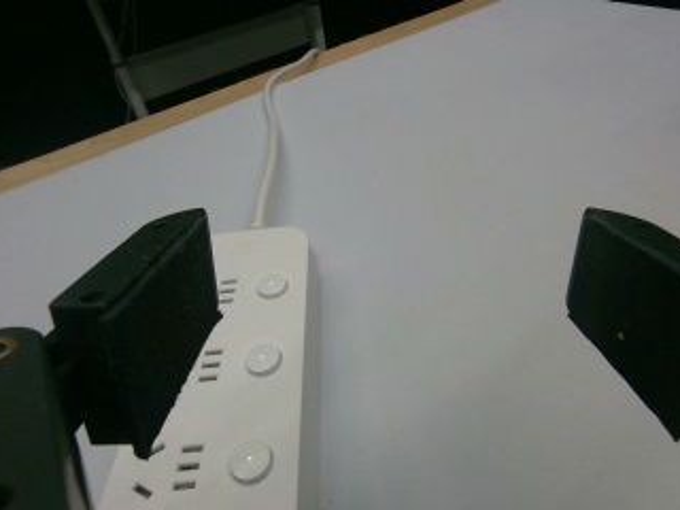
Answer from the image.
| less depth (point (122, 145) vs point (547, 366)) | point (547, 366) |
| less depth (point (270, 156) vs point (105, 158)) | point (270, 156) |
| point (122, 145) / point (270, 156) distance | 188mm |
